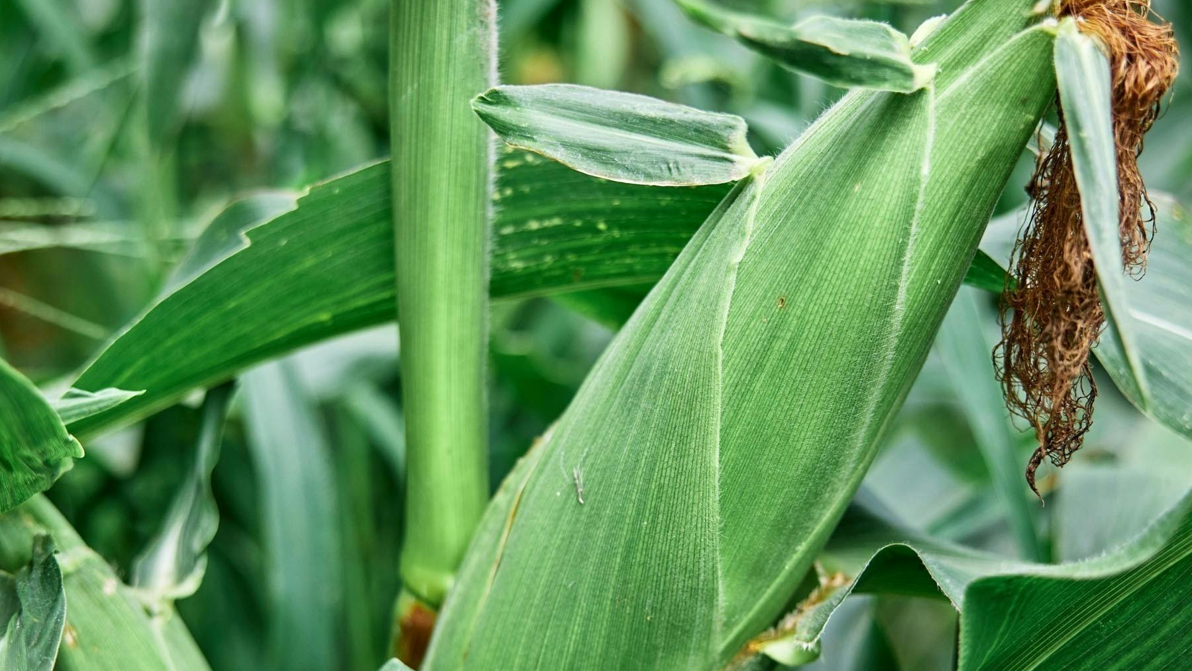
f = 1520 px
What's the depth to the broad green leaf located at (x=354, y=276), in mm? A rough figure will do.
Approx. 378 mm.
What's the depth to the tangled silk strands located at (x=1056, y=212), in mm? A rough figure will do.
Approx. 320 mm.
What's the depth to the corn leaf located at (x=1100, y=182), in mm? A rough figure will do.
Approx. 273 mm.
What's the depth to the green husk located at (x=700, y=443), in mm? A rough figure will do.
Approx. 317 mm.
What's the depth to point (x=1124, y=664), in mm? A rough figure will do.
Approx. 343 mm.
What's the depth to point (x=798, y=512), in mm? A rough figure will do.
Approx. 329 mm.
